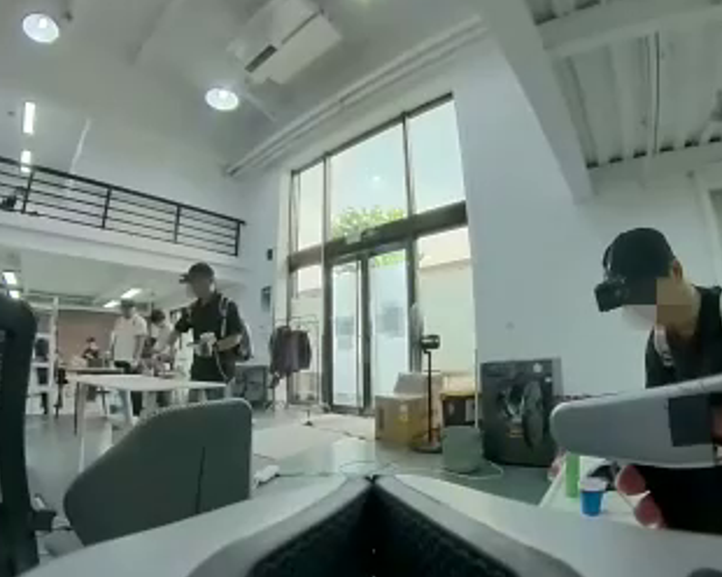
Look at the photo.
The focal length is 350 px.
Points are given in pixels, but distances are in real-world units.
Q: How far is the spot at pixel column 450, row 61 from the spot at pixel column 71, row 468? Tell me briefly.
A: It comes to 570 centimeters.
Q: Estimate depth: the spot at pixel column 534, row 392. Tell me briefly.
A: Looks like 242 centimeters.
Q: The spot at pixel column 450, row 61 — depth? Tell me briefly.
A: I'd say 401 centimeters.
